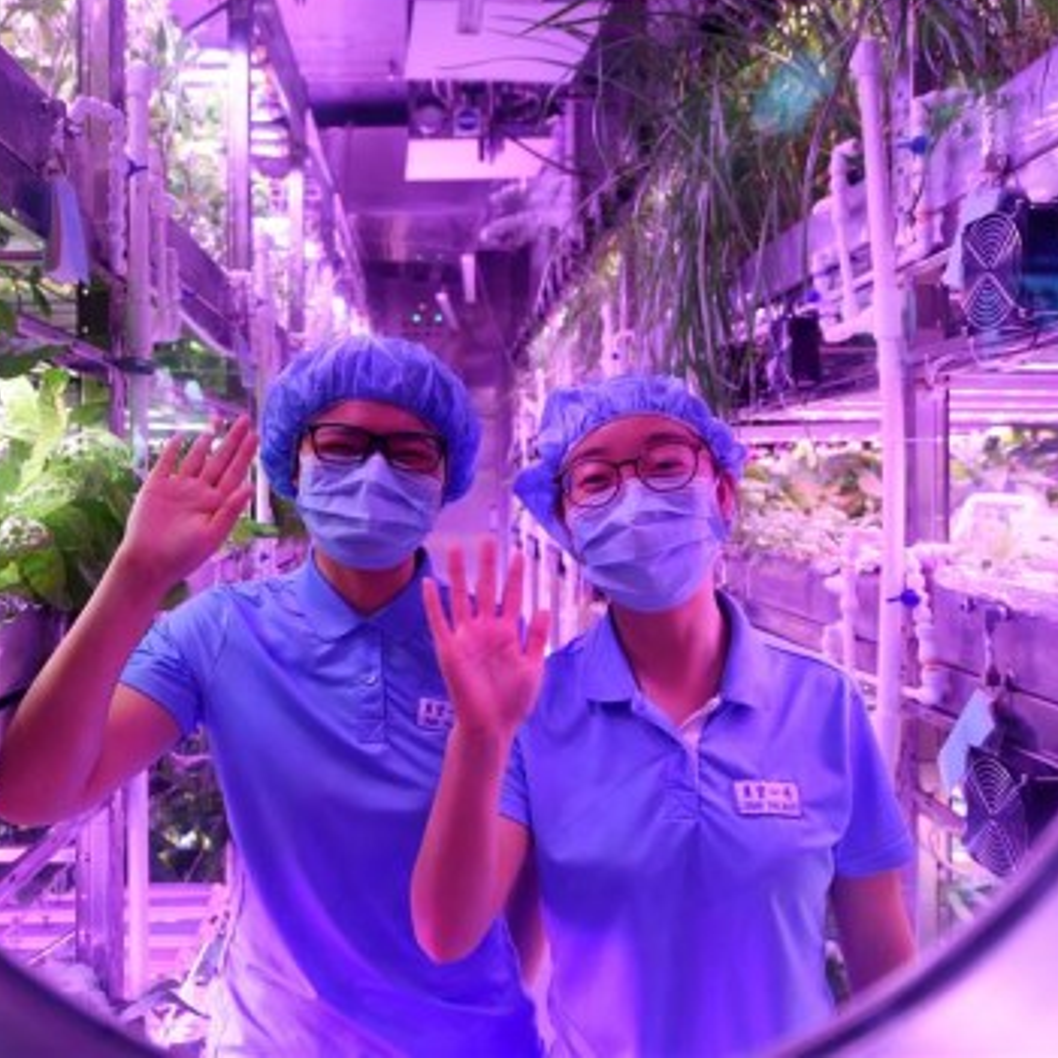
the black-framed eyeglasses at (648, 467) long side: 0.15 m.
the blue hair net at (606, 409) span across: 0.21 m.
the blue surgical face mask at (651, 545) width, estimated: 0.14 m.
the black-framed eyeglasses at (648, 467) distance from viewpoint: 1.30 m.
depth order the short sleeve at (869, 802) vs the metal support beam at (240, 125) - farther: The metal support beam.
